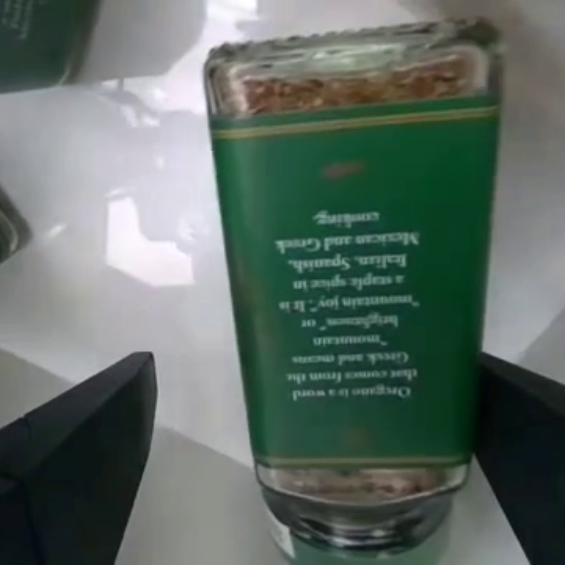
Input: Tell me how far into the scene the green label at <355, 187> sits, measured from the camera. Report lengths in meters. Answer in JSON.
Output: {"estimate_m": 0.068}
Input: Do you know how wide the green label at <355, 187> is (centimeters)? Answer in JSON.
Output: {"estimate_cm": 3.7}
